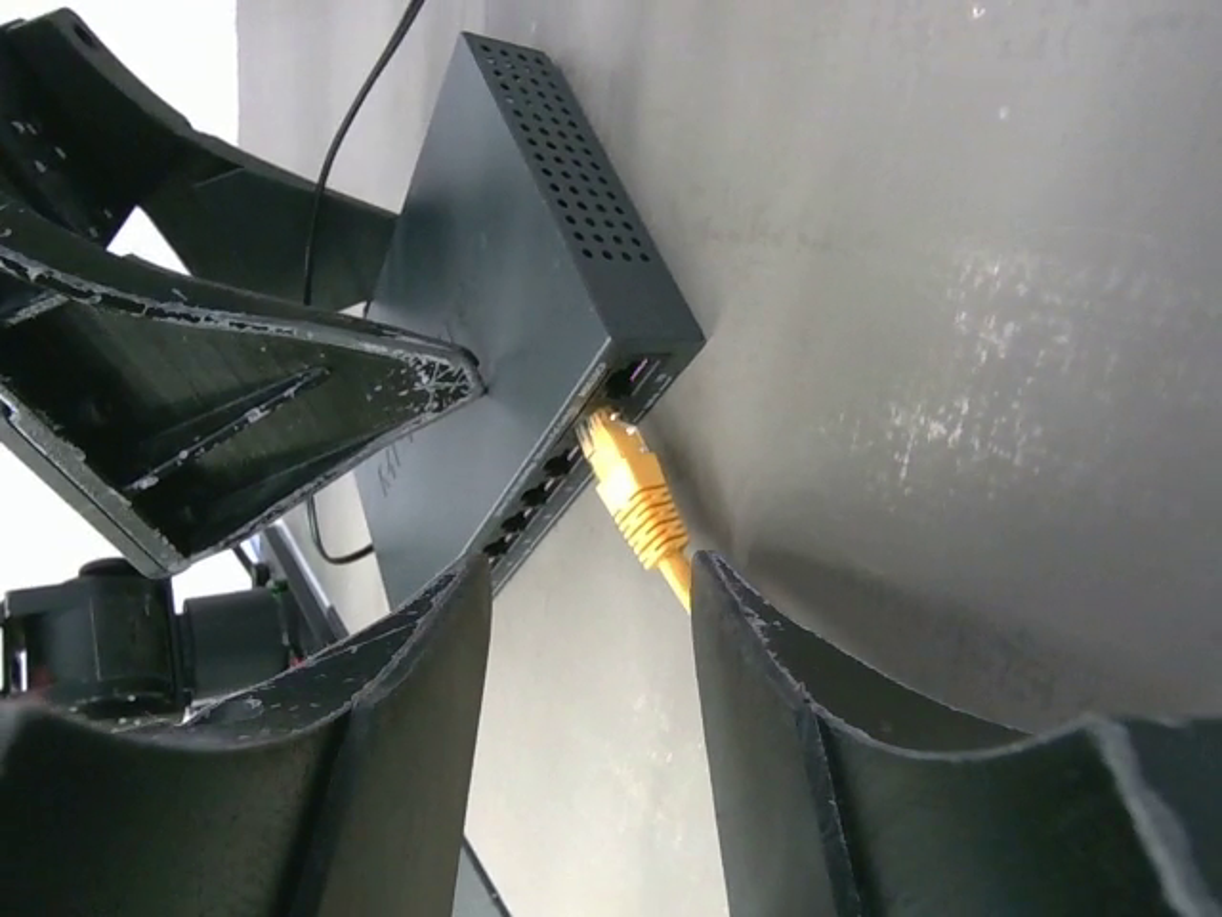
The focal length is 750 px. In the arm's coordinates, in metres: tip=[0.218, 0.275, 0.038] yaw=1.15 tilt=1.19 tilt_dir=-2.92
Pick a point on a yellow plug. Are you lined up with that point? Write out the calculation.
Yellow plug: pixel (634, 491)
Where the gripper would land if it went straight down: (649, 560)
Gap right in the picture ≈ -0.002 m
Gap up in the picture ≈ 0.014 m
Picture right, in the arm's axes = (cos(yaw), sin(yaw)) = (cos(1.15), sin(1.15)) = (0.408, 0.913)
Picture up, in the arm's axes = (-sin(yaw), cos(yaw)) = (-0.913, 0.408)
Move = gap right · picture right + gap up · picture up = -0.002 · (0.408, 0.913) + 0.014 · (-0.913, 0.408) = (-0.014, 0.004) m
Target = tip + move = (0.218, 0.275) + (-0.014, 0.004) = (0.204, 0.279) m
Distance to move = √((-0.014)² + 0.004²) = 0.015 m
Lined up (within 0.02 m)? 0.015 < 0.02, so yes
